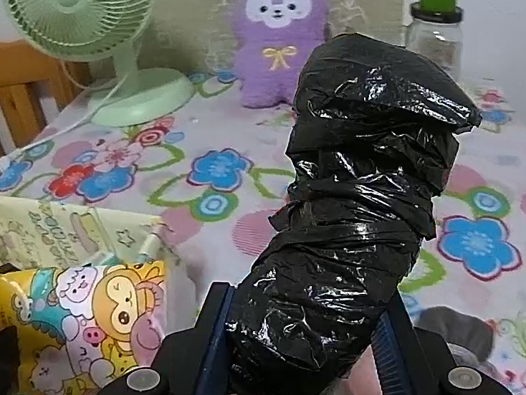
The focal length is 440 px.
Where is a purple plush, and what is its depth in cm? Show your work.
Pixel: (279, 17)
Edge pixels: (235, 33), (324, 33)
Span in pixels = 324 - 235 = 89 px
Physical span ~ 12.5 cm
Distance from the camera = focal length * physical span / span in pixels = 440 * 12.5 / 89 = 61.8 cm
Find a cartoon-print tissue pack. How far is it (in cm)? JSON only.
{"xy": [84, 325], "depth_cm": 11.7}
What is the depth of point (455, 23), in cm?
51.8
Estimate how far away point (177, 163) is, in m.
0.505
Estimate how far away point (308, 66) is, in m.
0.127
